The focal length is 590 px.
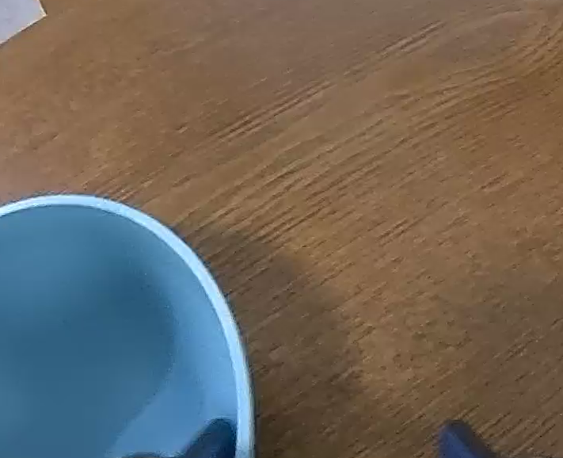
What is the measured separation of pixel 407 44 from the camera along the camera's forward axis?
0.959 ft

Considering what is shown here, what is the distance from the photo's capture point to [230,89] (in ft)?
0.956

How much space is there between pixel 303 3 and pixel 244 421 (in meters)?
0.268

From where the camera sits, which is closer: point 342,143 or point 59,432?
point 59,432

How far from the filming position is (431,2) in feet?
1.015

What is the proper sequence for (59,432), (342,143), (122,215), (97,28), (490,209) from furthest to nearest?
(97,28) > (342,143) > (490,209) > (59,432) > (122,215)

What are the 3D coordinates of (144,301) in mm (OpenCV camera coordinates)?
(-47, 24, 195)

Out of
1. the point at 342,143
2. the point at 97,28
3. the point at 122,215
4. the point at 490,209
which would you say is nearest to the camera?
the point at 122,215

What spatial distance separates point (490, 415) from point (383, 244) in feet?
0.259

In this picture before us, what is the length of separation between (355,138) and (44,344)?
0.517 feet

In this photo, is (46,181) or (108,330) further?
(46,181)

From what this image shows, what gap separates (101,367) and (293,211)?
100 millimetres

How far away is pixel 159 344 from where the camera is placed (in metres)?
0.200

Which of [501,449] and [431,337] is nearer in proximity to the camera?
[501,449]

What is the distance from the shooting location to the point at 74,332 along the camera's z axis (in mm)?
200

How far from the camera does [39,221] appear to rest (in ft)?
0.593

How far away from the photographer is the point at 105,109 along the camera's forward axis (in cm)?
30.0

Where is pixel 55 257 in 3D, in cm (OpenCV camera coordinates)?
(-7.7, 0.8, 18.9)

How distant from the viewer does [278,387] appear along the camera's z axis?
20.6cm

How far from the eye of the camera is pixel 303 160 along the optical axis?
0.259 m

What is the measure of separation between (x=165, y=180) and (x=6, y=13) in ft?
6.381

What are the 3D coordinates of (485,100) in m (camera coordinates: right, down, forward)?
(0.096, -0.063, 0.264)

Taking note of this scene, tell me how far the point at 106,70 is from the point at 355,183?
0.545 feet
